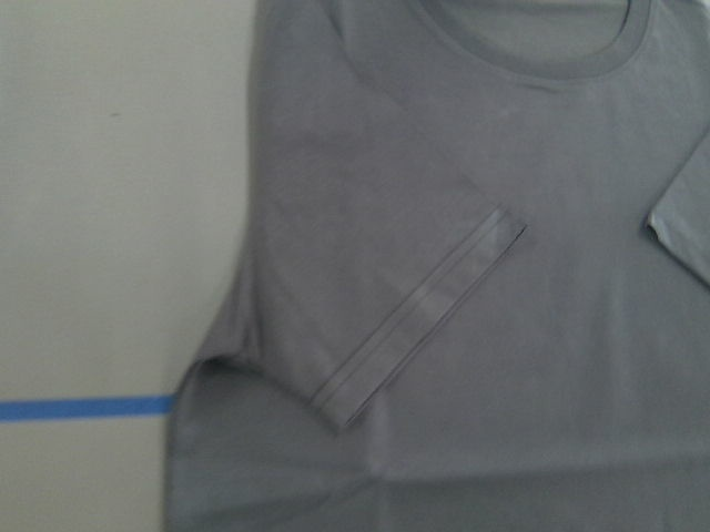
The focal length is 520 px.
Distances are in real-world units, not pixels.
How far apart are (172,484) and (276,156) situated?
0.19m

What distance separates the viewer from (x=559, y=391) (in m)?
0.30

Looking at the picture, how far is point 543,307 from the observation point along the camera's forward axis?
0.31m

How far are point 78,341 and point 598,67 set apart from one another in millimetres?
383

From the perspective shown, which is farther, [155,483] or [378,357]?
[378,357]

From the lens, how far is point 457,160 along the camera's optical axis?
1.087 ft

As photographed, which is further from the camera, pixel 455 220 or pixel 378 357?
pixel 455 220

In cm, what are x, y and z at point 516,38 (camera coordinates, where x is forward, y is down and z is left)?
(36.7, -16.4, -11.4)

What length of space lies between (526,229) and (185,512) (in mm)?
250

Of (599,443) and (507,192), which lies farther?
(507,192)

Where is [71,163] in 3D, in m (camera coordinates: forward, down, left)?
(0.289, -0.059, 0.159)

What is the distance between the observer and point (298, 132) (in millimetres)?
318

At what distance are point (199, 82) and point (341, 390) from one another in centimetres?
20.4

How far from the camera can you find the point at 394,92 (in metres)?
0.34

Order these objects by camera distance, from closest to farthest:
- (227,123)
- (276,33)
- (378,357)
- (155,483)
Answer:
(155,483) < (378,357) < (227,123) < (276,33)

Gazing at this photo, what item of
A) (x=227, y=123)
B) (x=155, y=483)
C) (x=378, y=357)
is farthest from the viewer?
(x=227, y=123)

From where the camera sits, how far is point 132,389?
264 mm

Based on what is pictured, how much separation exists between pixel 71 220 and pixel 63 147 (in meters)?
0.04

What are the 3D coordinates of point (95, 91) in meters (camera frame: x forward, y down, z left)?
(0.303, -0.105, 0.153)

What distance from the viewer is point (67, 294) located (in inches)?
10.67

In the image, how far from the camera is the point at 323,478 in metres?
0.27

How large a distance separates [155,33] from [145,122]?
6.2cm

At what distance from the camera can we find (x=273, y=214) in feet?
0.99
